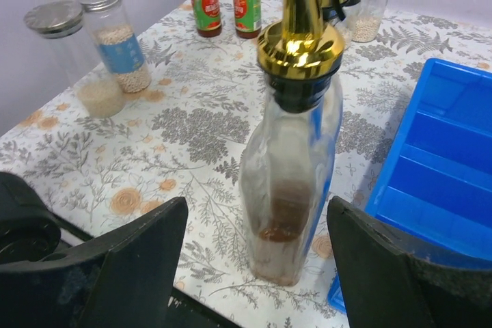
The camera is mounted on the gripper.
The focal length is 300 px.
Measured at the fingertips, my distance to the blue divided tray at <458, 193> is 279 mm.
